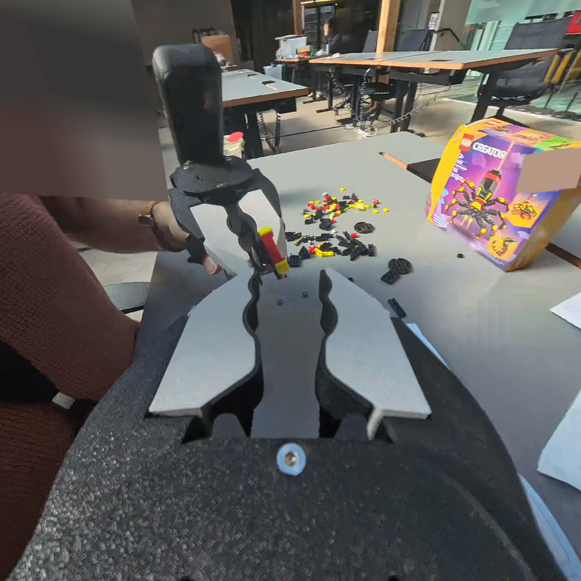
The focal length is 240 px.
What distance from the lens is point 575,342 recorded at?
9.86 inches

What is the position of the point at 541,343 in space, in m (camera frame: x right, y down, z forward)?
(0.261, 0.055, 0.254)

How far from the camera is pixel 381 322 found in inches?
3.56

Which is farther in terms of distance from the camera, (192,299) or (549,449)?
(192,299)

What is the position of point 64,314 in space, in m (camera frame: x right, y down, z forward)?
(-0.204, 0.021, 0.220)

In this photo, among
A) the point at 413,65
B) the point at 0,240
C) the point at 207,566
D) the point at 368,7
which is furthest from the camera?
the point at 368,7

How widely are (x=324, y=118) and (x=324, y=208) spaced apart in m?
4.731

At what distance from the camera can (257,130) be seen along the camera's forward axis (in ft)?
5.547

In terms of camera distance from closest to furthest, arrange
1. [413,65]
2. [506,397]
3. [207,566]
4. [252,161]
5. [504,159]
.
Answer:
[207,566] → [506,397] → [504,159] → [252,161] → [413,65]

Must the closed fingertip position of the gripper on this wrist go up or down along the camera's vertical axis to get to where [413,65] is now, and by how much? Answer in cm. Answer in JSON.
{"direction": "up", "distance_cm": 191.7}

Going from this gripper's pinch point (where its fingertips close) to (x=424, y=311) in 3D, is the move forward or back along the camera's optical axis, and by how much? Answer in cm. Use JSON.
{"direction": "forward", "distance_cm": 15.3}

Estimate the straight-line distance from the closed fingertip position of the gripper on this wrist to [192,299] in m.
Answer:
0.255

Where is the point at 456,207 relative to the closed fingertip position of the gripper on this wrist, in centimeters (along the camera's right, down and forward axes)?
(25.4, -11.7, 22.9)

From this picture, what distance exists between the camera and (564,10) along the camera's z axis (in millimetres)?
2746

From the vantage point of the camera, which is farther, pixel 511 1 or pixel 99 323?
pixel 511 1

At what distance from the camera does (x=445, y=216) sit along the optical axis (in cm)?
39.4

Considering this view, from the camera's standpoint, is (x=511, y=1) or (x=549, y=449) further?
(x=511, y=1)

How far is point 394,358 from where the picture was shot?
76mm

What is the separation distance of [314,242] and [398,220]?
0.531ft

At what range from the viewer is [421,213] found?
0.453m

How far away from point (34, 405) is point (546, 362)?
451 millimetres

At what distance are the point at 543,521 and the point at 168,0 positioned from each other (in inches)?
309.65

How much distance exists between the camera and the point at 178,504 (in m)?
0.043

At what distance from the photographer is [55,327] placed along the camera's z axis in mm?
210

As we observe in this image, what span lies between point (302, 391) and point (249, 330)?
181mm

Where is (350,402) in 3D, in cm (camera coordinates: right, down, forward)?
(1.6, 3.1, 6.7)

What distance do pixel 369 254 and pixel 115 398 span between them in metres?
0.367
